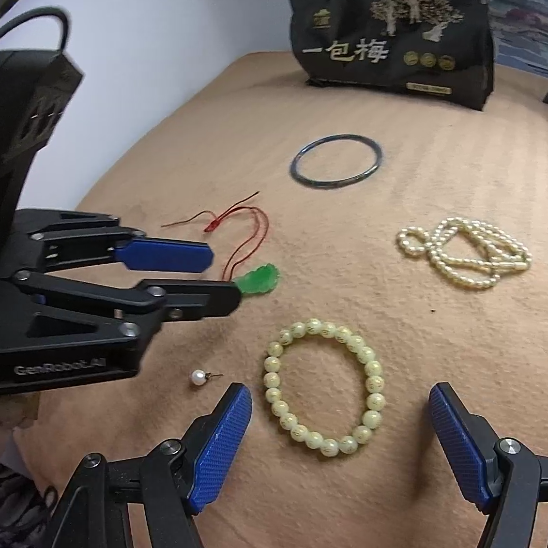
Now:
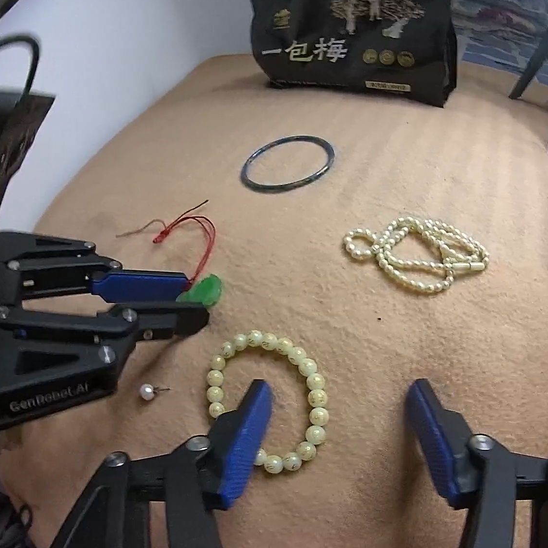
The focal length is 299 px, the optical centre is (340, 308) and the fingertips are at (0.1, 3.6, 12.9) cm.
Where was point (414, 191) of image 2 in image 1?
[460, 193]
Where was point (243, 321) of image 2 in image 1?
[300, 310]
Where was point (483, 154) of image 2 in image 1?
[522, 159]
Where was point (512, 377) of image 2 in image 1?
out of view
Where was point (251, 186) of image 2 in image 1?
[302, 181]
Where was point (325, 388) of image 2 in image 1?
[382, 374]
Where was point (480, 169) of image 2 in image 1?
[520, 173]
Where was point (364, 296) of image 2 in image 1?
[418, 290]
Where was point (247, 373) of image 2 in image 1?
[305, 360]
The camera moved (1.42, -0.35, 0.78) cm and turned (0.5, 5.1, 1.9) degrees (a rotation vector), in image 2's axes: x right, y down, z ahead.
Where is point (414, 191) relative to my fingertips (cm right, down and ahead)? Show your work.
In image 1: (460, 193)
Lens distortion: too large to triangulate
Estimated depth ≈ 17.2 cm
Right of the camera ≈ 4.6 cm
Down from the camera ≈ -7.2 cm
Offset = (right, down, depth) - fingertips = (4.6, -7.2, 17.2) - (0.1, 3.6, 12.9) = (4.5, -10.8, 4.3) cm
Between the fingers? no
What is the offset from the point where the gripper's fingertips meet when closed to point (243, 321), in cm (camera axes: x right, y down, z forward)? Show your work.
In image 1: (300, 310)
Lens distortion: too large to triangulate
Estimated depth ≈ 14.3 cm
Right of the camera ≈ -4.8 cm
Down from the camera ≈ 0.7 cm
Offset = (right, down, depth) - fingertips = (-4.8, 0.7, 14.3) - (0.1, 3.6, 12.9) = (-4.9, -2.9, 1.4) cm
Between the fingers? no
